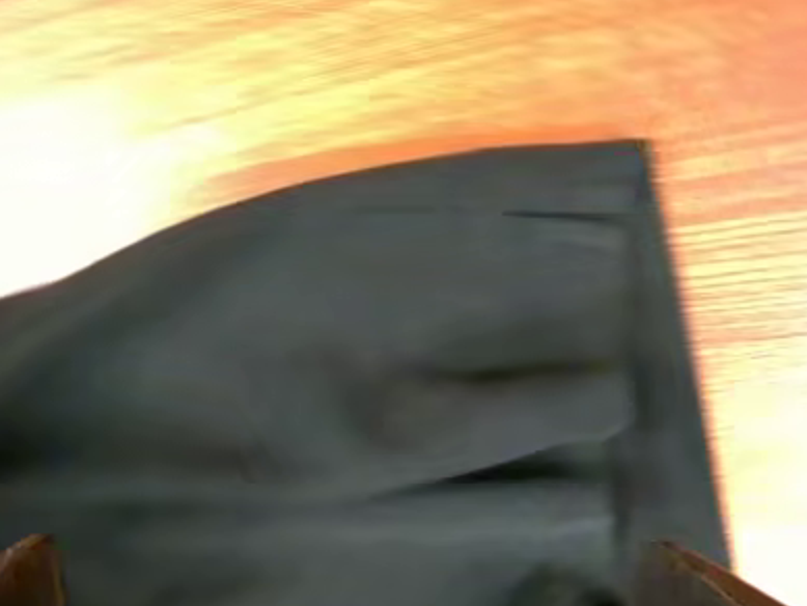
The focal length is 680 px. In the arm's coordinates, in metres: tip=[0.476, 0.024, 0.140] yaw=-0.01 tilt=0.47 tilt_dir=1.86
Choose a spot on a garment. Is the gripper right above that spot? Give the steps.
Garment: pixel (335, 418)
Going straight down, the gripper lands at: (425, 427)
Offset right in the picture ≈ -0.034 m
Offset up in the picture ≈ 0.003 m
Picture right, in the arm's axes = (cos(yaw), sin(yaw)) = (cos(-0.01), sin(-0.01)) = (1.000, -0.010)
Picture up, in the arm's axes = (-sin(yaw), cos(yaw)) = (0.010, 1.000)
Move = offset right * picture right + offset up * picture up = -0.034 * (1.000, -0.010) + 0.003 * (0.010, 1.000) = (-0.034, 0.003) m
New position = tip + move = (0.476, 0.024) + (-0.034, 0.003) = (0.442, 0.027) m
Distance to move = sqrt((-0.034)^2 + 0.003^2) = 0.034 m
Lined up (within 0.02 m)? 0.034 >= 0.02, so no
